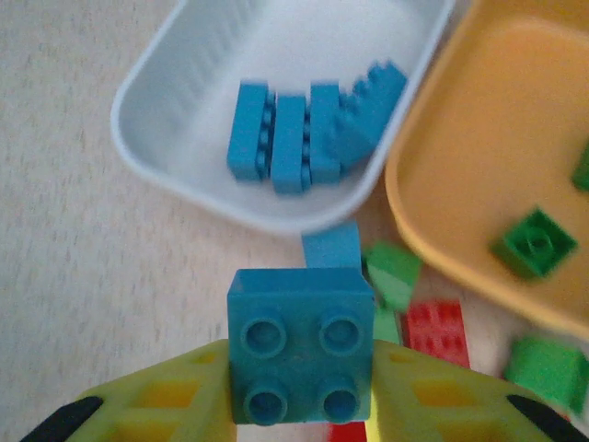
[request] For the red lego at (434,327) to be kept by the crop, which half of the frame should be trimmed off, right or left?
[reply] left
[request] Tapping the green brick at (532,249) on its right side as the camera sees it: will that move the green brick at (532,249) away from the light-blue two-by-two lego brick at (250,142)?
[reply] no
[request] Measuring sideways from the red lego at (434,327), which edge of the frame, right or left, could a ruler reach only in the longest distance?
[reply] left
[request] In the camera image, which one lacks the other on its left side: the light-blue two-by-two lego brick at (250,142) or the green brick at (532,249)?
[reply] the light-blue two-by-two lego brick
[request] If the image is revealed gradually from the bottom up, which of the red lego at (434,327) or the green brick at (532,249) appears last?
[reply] the green brick
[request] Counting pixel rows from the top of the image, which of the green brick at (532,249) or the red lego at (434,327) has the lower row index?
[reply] the green brick
